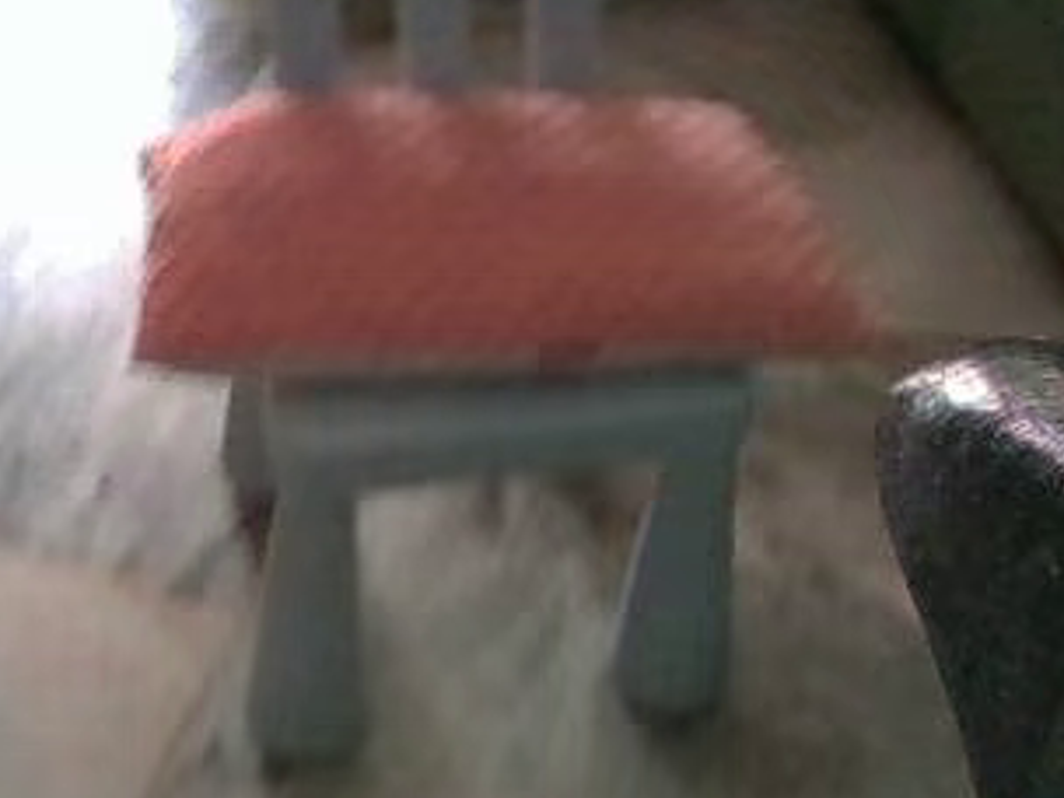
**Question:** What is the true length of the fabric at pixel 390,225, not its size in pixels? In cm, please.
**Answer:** 39.2 centimeters.

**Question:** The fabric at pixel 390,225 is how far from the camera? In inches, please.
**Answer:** 32.7 inches.

